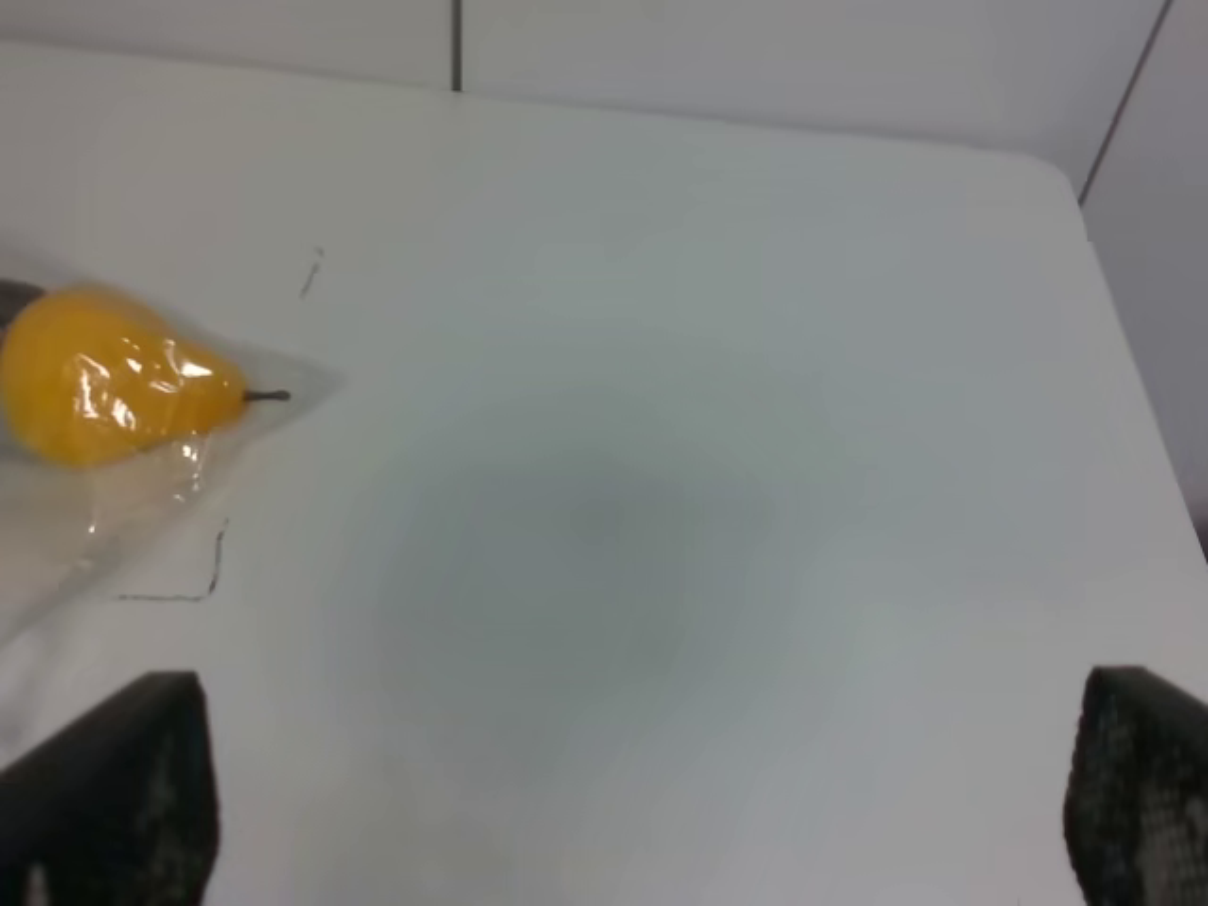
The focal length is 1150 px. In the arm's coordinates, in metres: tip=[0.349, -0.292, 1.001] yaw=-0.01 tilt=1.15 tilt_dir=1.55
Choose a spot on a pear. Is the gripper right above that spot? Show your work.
Pear: pixel (102, 385)
Spot straight below the gripper: below the image
Gap right in the image ≈ -0.193 m
Gap up in the image ≈ 0.287 m
Image right, in the arm's axes = (cos(yaw), sin(yaw)) = (cos(-0.01), sin(-0.01)) = (1.000, -0.010)
Image up, in the arm's axes = (-sin(yaw), cos(yaw)) = (0.010, 1.000)
Move = gap right * image right + gap up * image up = -0.193 * (1.000, -0.010) + 0.287 * (0.010, 1.000) = (-0.190, 0.289) m
Target = tip + move = (0.349, -0.292) + (-0.190, 0.289) = (0.159, -0.003) m
Length of the move = sqrt((-0.190)^2 + 0.289^2) = 0.346 m
Lined up (within 0.02 m)? 0.346 >= 0.02, so no
